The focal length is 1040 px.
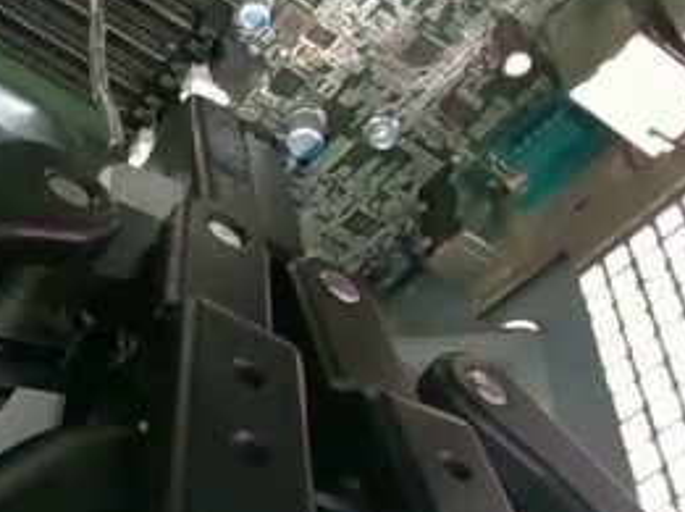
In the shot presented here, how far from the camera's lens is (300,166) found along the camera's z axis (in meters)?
0.24

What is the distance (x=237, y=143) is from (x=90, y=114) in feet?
0.30

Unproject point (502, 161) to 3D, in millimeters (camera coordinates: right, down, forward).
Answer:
(35, -21, 243)

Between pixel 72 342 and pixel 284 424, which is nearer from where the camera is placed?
pixel 284 424

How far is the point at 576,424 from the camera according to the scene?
199 mm

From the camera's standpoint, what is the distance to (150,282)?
11.6 centimetres

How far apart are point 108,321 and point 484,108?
0.14 m

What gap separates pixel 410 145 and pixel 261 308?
0.14 metres

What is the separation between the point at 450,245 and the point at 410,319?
35 mm

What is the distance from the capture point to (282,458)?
0.09 m

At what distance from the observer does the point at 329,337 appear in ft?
0.39

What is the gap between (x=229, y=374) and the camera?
0.306ft

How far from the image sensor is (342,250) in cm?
26.4

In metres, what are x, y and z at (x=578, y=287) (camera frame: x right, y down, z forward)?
(0.045, 0.006, 0.217)

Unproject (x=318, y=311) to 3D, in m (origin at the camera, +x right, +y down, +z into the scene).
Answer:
(-0.003, 0.006, 0.124)

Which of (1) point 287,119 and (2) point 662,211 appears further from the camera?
(1) point 287,119

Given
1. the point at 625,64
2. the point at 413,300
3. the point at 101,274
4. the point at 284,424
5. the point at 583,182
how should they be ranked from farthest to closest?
the point at 413,300 → the point at 583,182 → the point at 625,64 → the point at 101,274 → the point at 284,424

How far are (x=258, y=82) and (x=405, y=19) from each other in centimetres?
3.4

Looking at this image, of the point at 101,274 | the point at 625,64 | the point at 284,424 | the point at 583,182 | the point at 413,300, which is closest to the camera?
the point at 284,424

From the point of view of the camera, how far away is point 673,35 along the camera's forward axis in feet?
0.65

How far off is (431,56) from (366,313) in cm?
11.1

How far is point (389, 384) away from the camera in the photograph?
0.376ft

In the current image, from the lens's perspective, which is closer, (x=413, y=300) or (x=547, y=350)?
(x=547, y=350)
